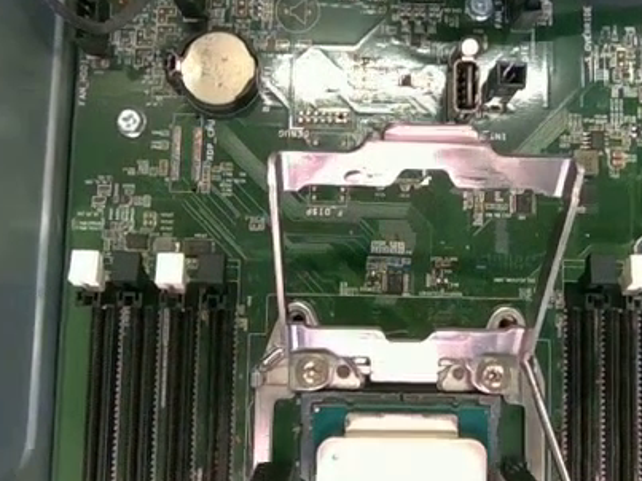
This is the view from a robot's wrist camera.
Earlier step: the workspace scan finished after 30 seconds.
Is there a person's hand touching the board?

No, there isn't.

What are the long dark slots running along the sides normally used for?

Holding memory modules.

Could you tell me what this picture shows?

It shows a green circuit board from above, with a raised metal frame over a processor, memory slots on both sides and a round battery near the top.

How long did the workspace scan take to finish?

The workspace scan took 30 seconds.

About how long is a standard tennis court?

About 24 metres (78 feet).

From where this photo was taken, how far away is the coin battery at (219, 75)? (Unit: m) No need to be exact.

0.17

